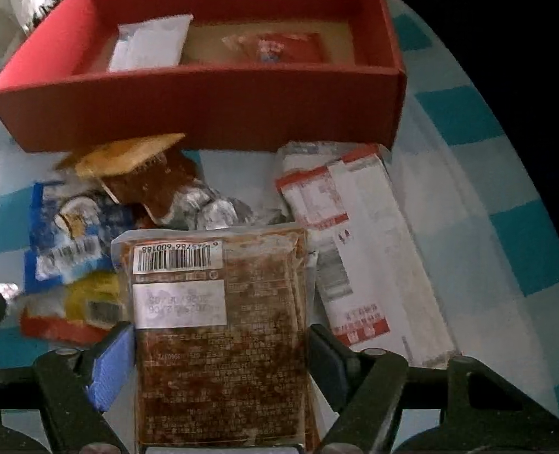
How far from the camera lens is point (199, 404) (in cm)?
12.5

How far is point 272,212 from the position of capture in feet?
0.715

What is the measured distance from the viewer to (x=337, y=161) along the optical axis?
0.739 ft

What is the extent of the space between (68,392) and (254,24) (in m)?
0.363

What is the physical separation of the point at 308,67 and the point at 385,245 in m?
0.101

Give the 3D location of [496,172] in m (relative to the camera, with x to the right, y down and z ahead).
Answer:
(0.148, -0.037, 0.250)

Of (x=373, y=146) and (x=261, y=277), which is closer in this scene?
(x=261, y=277)

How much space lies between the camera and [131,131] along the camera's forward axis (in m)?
0.259

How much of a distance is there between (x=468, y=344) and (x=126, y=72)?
245mm

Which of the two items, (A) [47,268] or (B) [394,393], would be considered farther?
(A) [47,268]

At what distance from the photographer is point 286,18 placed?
1.158ft

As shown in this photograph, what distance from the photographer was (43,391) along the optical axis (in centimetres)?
6.7

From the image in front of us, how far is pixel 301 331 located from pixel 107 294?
0.116 m

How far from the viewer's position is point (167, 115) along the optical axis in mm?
244

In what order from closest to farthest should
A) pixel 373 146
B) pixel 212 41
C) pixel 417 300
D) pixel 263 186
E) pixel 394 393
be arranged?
pixel 394 393 < pixel 417 300 < pixel 373 146 < pixel 263 186 < pixel 212 41

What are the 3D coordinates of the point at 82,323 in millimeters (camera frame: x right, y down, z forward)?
(-105, 52, 197)

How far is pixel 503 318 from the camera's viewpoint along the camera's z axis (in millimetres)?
202

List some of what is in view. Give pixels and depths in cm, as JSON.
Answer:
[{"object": "red-orange packet", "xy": [273, 49], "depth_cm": 28.4}, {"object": "flat brown snack packet", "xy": [221, 338], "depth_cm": 13.2}]
